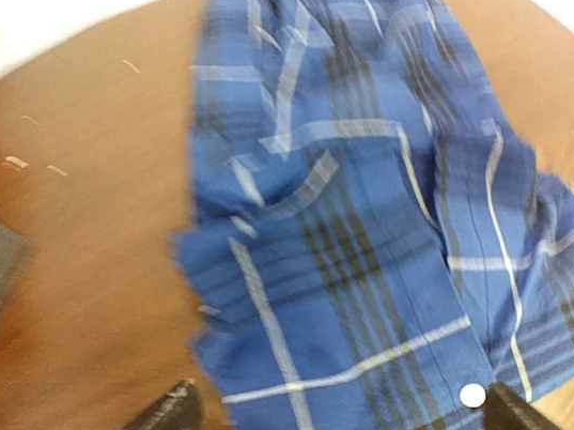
Input: If this picture were projected onto a translucent screen, which side would the blue cloth near (383, 258) be on for someone watching from behind it: left or right?
[A] left
[B] right
Output: A
Input: Which way should the gripper drift, right or left, to bump into the white button near (472, 394)?
[A] right
[B] left
Output: A
Input: Suppose a sheet of paper hides the photo's right half. Would most of the blue cloth near (383, 258) be hidden?
[A] yes
[B] no
Output: A
